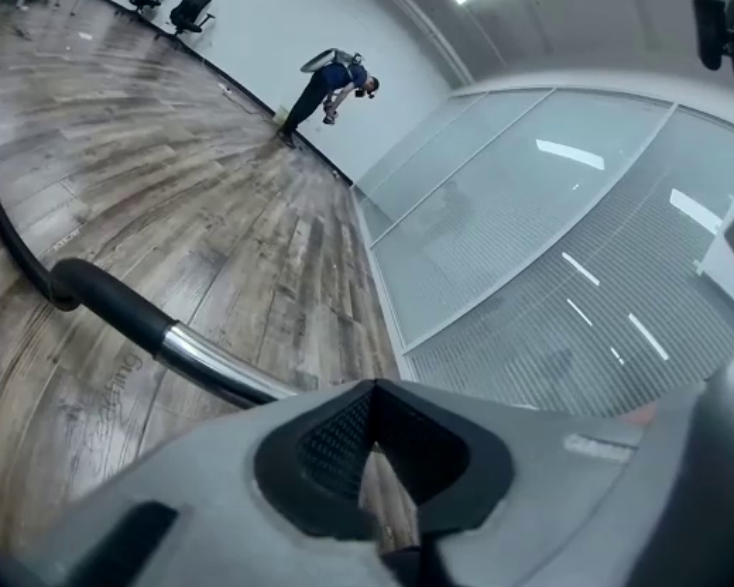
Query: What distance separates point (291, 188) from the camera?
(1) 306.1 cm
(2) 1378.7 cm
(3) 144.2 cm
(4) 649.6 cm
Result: (3) 144.2 cm
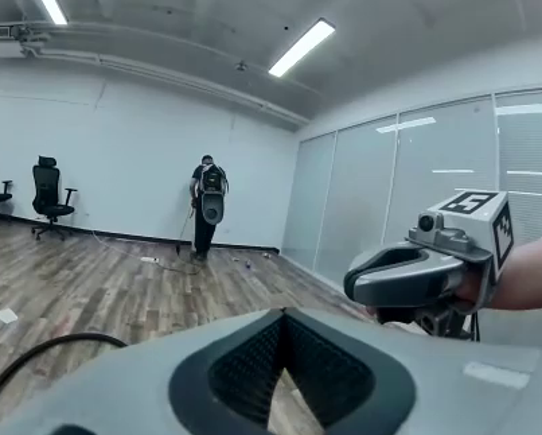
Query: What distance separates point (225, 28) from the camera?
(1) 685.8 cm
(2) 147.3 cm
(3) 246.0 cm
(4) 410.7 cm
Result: (3) 246.0 cm
